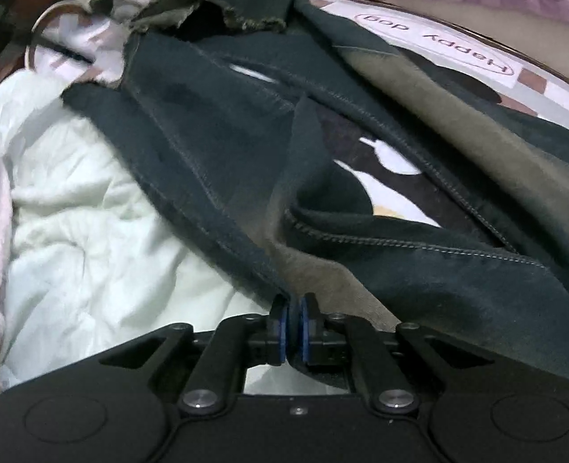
the point at x=236, y=284 vs the point at x=42, y=61 nearer camera ... The point at x=236, y=284.
the point at x=136, y=296 vs the point at x=338, y=122 nearer ... The point at x=136, y=296.
the point at x=386, y=75 camera distance ... 295 millimeters.
farthest of the point at x=518, y=50 and the point at x=47, y=17 ... The point at x=47, y=17.
Euclidean distance the point at x=236, y=284 to the point at x=338, y=122 ... 202 millimeters.
